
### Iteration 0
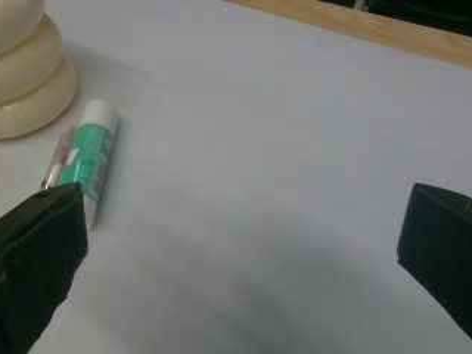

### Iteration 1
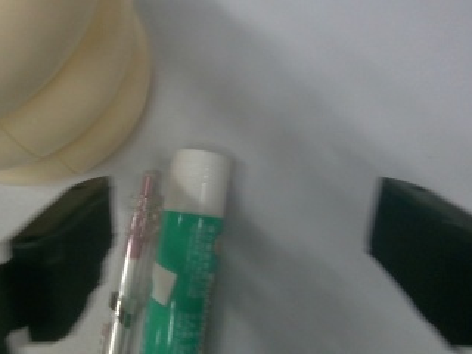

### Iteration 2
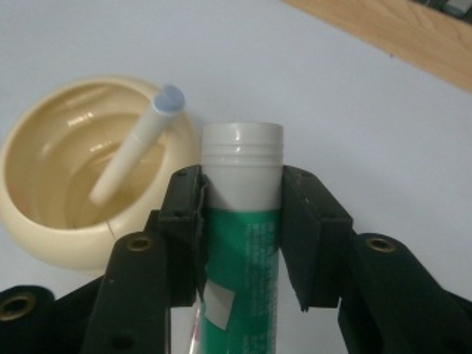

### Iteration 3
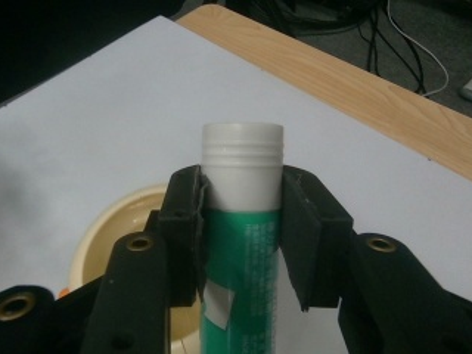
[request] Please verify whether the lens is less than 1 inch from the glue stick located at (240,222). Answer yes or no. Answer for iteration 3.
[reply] no
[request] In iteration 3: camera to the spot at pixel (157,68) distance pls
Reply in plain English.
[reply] About 15.6 inches.
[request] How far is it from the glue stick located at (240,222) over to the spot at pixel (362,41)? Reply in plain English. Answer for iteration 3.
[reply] Best guess: 62.0 inches.
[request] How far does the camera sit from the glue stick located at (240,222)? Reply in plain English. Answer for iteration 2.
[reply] Roughly 3.3 inches.
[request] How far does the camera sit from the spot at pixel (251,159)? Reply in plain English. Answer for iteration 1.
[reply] Roughly 6.0 inches.
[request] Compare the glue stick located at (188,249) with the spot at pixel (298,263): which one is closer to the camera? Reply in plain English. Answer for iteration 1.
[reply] The glue stick located at (188,249), by the look of it.
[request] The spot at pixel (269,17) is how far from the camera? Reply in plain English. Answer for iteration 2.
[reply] That's 12.2 inches.
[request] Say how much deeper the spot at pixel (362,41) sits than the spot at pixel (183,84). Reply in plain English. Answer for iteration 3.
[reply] Close to 41.6 inches.
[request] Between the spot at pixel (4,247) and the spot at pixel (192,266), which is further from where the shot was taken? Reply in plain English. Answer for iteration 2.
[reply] The spot at pixel (4,247).
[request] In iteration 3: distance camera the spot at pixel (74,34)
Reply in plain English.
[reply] It's about 20.8 inches away.
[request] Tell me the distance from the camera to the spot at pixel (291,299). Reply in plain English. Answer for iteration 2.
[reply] The camera is 8.2 inches from the spot at pixel (291,299).
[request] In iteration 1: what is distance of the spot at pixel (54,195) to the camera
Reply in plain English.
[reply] About 5.6 inches.
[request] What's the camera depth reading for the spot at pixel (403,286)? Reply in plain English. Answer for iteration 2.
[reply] Somewhere near 2.3 inches.
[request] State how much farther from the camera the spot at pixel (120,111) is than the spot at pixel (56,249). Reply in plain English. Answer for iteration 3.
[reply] Roughly 3.6 inches.
